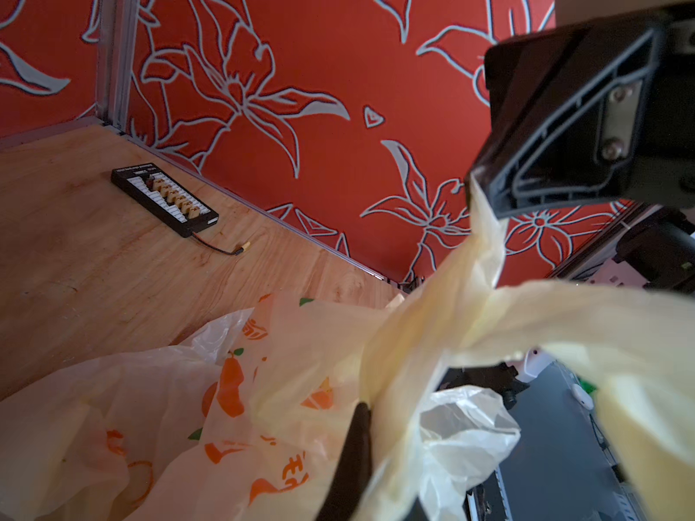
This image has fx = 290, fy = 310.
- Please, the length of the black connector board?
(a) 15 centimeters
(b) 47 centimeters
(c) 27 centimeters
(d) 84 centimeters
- (a) 15 centimeters
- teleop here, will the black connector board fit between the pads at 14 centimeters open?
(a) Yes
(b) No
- (a) Yes
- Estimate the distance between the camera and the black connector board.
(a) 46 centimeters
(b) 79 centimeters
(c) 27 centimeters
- (a) 46 centimeters
